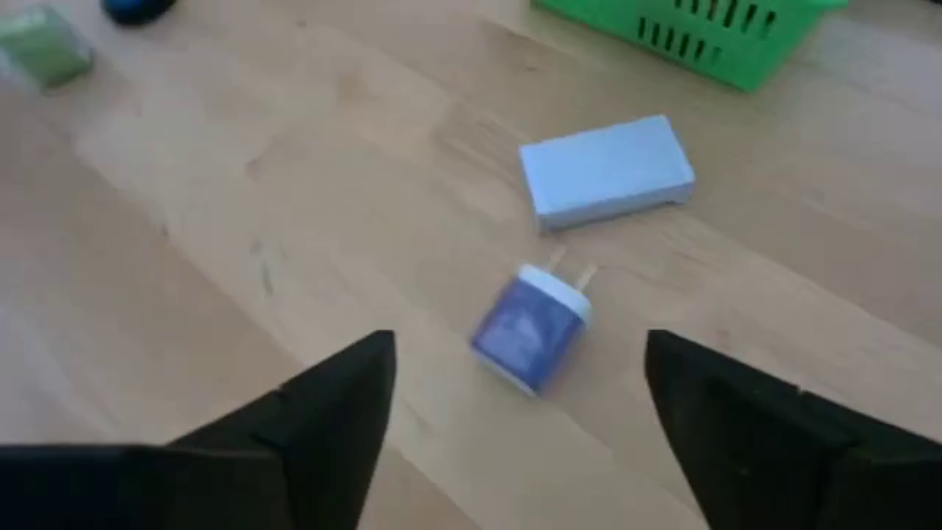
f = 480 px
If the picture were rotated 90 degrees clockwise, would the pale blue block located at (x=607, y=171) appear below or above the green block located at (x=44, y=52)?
Below.
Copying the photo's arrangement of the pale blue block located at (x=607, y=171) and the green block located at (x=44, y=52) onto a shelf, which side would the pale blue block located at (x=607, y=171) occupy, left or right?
Right.
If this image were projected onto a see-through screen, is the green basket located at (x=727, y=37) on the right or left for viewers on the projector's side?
Right.
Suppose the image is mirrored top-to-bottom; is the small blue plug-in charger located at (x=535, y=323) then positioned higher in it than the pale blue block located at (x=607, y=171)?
Yes.
